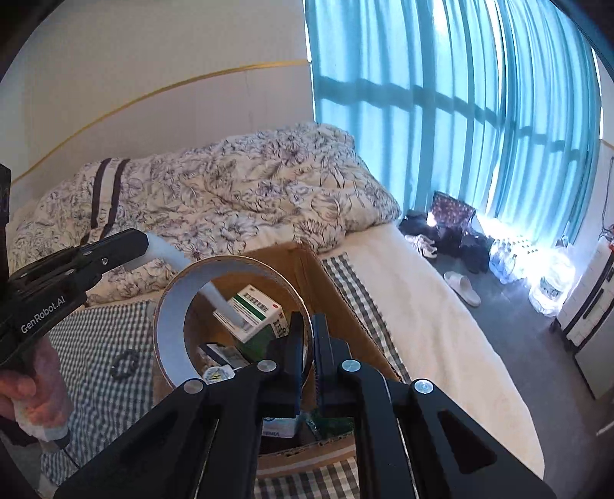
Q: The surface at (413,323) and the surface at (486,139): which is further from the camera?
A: The surface at (486,139).
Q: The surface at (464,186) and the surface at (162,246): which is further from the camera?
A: The surface at (464,186).
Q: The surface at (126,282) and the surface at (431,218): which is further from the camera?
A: The surface at (431,218).
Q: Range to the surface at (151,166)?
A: 80.1cm.
